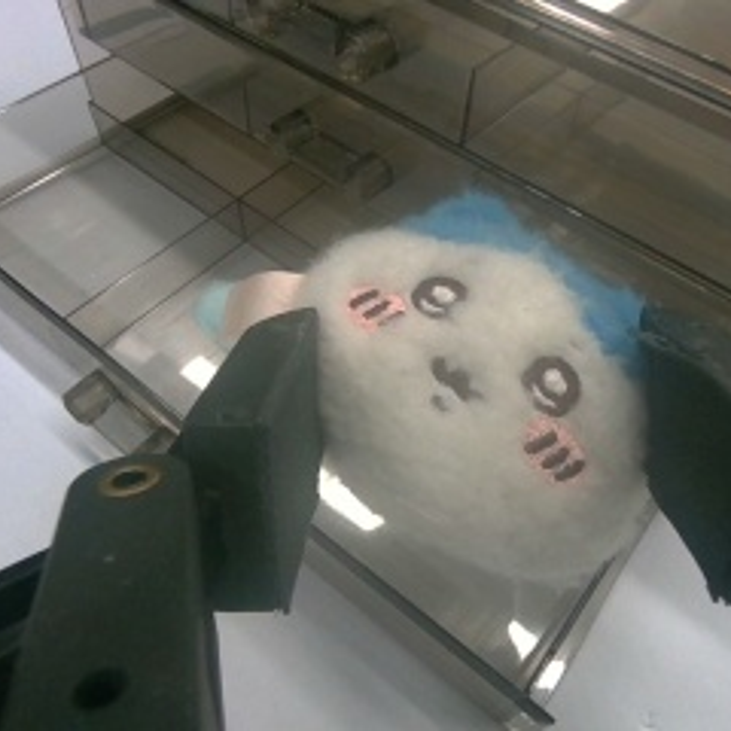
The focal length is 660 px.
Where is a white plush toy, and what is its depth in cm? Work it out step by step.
Pixel: (470, 412)
Opposite edges: (373, 233), (608, 555)
Apparent size = √((608 − 373)² + (555 − 233)²) = 399 px
True size ≈ 5.8 cm
Depth = focal length × true size / apparent size = 660 × 5.8 / 399 = 9.6 cm
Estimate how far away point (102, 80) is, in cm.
22.1
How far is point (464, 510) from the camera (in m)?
0.089
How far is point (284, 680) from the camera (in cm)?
14.3
